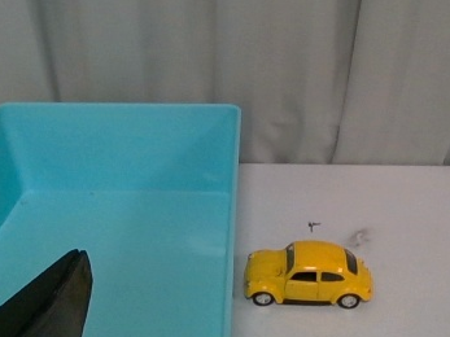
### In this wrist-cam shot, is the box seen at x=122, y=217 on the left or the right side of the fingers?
left

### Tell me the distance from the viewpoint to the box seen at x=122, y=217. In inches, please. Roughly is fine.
20

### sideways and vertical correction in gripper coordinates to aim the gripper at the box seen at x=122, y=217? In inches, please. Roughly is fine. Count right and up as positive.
(-5, -10)

